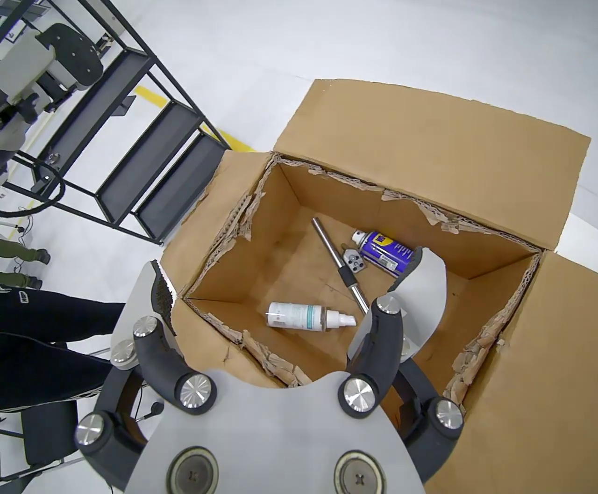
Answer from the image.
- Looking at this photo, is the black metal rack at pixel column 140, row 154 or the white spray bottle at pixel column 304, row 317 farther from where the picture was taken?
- The black metal rack
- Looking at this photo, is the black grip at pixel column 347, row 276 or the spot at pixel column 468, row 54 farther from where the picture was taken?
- The spot at pixel column 468, row 54
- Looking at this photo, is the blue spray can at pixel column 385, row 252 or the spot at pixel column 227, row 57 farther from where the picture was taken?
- The spot at pixel column 227, row 57
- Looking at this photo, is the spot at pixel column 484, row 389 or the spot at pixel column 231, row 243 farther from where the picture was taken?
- The spot at pixel column 231, row 243
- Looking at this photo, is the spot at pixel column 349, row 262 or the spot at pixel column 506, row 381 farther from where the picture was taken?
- The spot at pixel column 349, row 262
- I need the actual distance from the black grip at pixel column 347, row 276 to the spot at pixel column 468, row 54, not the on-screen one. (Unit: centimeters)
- 164.2 centimetres
